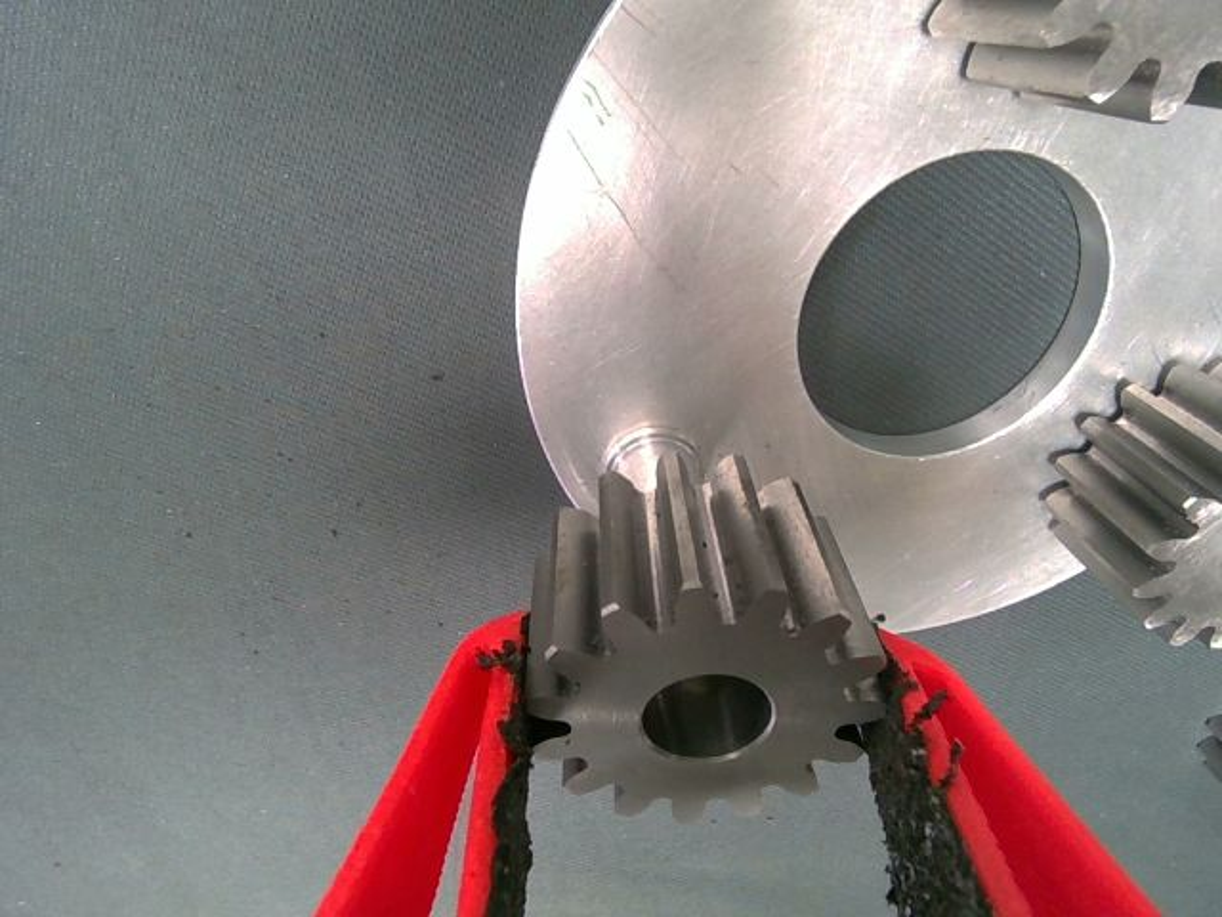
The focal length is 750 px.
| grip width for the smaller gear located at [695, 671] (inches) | 1.5 |
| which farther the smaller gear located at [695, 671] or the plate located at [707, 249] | plate |
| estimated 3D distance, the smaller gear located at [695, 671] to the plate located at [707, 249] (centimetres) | 6.3 |
